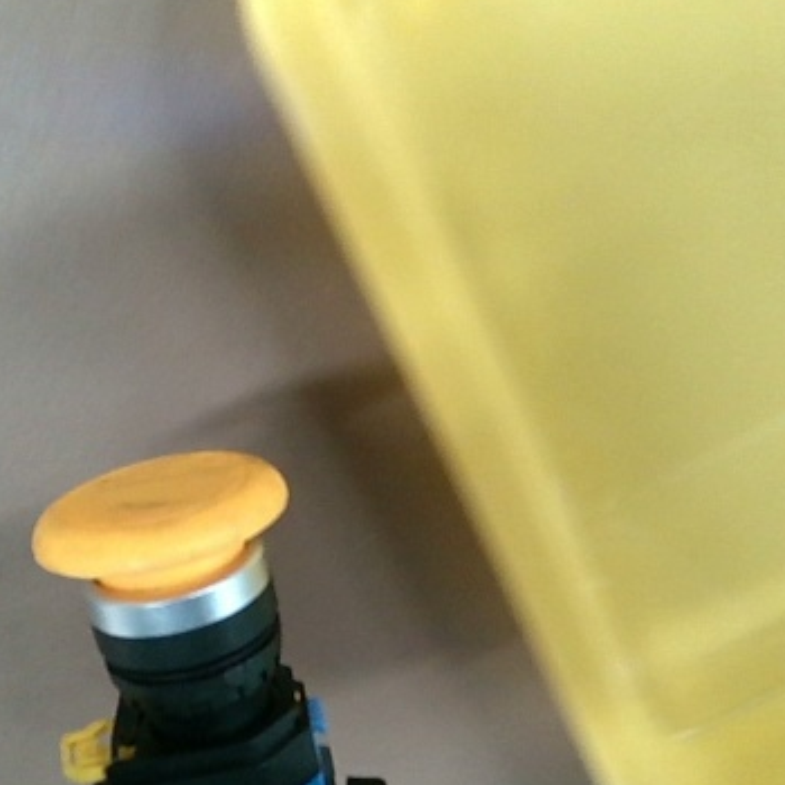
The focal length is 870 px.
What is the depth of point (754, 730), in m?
0.243
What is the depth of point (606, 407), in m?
0.207
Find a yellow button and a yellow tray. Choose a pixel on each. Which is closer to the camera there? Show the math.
Yellow button: at (155, 530), depth ≈ 12.3 cm
Yellow tray: at (680, 223), depth ≈ 19.4 cm
Depths: 12.3 < 19.4
Closer: yellow button
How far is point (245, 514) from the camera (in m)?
0.127
